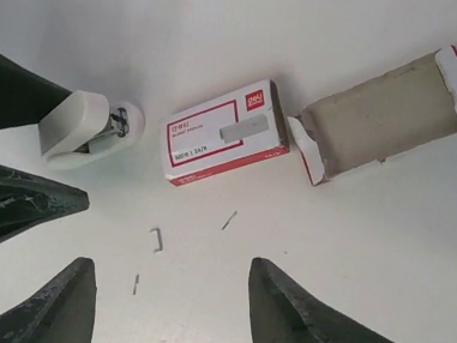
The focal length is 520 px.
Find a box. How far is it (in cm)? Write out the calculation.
Location: (223, 134)
Endpoints: (163, 151), (281, 114)
Size in the image = √((281 − 163)² + (151 − 114)²) = 124 px
Actual size ≈ 6.6 cm
Depth = focal length × actual size / size in the image = 520 × 6.6 / 124 = 27.7 cm
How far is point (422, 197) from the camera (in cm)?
22.8
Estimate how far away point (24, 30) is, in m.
0.376
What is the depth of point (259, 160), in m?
0.266
